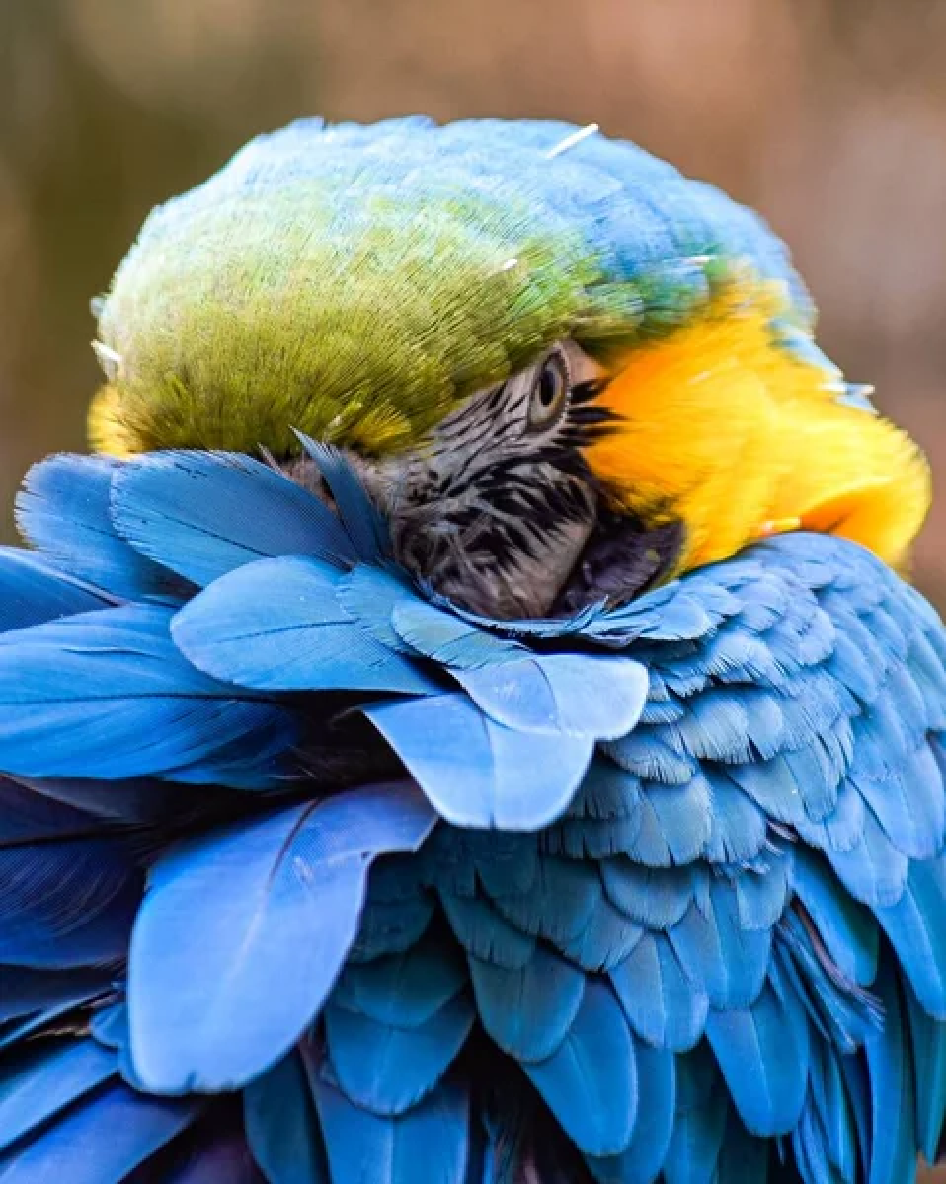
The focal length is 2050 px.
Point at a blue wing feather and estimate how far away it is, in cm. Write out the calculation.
Location: (255, 936)
Edge pixels: (137, 1070), (386, 786)
Apparent size = sqrt((386 - 137)^2 + (1070 - 786)^2) = 378 px
Physical size ≈ 5.0 cm
Distance from the camera = focal length * physical size / apparent size = 2050 * 5.0 / 378 = 27.1 cm
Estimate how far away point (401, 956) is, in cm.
29.6
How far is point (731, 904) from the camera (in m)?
0.311
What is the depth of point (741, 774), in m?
0.316
